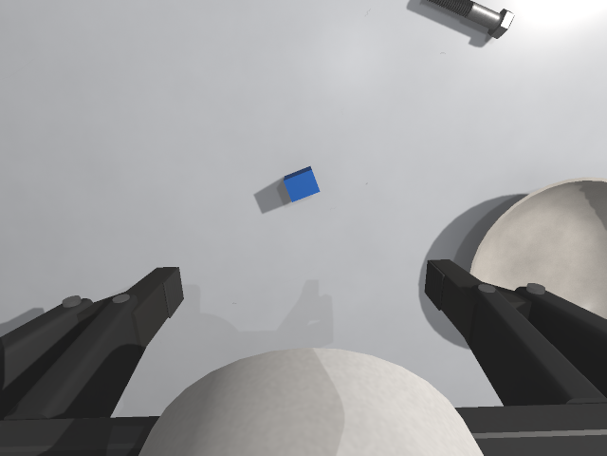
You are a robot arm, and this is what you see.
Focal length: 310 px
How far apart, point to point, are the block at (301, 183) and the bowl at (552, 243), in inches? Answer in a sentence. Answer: The block at (301, 183) and the bowl at (552, 243) are 10.8in apart.
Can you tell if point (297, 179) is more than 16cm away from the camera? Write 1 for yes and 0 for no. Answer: 1
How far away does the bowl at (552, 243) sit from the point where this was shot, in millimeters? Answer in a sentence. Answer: The z-distance from the camera to the bowl at (552, 243) is 328mm.
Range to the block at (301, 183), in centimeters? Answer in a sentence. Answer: The camera is separated from the block at (301, 183) by 27.7cm.
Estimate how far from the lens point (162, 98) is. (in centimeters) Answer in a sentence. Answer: Point (162, 98) sits 28.4cm from the camera.
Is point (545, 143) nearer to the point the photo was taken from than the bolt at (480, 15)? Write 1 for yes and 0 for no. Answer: 0
